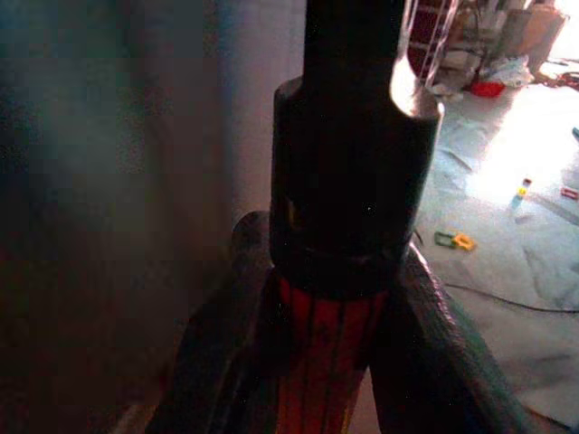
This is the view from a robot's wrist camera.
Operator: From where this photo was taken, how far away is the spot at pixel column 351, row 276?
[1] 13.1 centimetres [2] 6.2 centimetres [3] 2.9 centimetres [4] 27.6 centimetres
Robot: [2] 6.2 centimetres
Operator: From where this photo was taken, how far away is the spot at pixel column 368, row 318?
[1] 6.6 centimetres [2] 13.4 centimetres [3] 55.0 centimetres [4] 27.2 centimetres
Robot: [1] 6.6 centimetres
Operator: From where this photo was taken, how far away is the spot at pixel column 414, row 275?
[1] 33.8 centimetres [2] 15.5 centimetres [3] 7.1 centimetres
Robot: [3] 7.1 centimetres
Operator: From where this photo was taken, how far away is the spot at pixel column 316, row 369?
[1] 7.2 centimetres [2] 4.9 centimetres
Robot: [1] 7.2 centimetres
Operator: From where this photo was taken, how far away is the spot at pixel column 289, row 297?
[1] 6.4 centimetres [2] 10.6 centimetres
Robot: [1] 6.4 centimetres
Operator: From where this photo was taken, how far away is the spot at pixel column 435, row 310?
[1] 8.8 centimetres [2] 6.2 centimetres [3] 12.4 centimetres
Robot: [2] 6.2 centimetres
